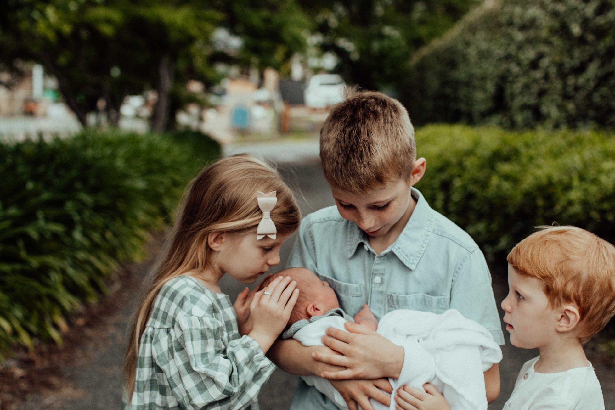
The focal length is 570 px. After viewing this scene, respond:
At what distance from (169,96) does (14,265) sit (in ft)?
40.0

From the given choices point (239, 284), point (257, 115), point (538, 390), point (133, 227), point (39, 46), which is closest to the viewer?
point (538, 390)

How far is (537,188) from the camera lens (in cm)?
486

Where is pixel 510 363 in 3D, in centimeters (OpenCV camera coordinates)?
(149, 116, 407)

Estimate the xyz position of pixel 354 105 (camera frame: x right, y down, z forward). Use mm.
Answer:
(151, -316, 1826)

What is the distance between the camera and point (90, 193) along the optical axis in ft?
20.5

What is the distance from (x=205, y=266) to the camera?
6.62 feet

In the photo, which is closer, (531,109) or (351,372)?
(351,372)

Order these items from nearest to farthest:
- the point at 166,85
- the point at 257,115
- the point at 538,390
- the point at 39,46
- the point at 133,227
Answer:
the point at 538,390
the point at 133,227
the point at 39,46
the point at 166,85
the point at 257,115

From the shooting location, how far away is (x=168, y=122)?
685 inches

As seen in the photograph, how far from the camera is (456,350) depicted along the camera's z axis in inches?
63.2

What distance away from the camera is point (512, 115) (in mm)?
9064

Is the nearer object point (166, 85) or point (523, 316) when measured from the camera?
point (523, 316)

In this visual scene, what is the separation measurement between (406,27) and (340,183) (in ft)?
62.6

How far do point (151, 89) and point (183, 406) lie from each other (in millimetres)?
14403

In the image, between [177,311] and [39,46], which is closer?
[177,311]

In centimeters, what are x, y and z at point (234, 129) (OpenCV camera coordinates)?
(-478, -499, 3808)

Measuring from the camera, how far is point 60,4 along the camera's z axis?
860cm

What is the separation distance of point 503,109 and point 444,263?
877 cm

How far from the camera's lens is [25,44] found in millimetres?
12010

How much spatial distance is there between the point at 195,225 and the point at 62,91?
12848 millimetres

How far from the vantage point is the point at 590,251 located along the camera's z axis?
1565 millimetres

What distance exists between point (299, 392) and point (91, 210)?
4612 mm
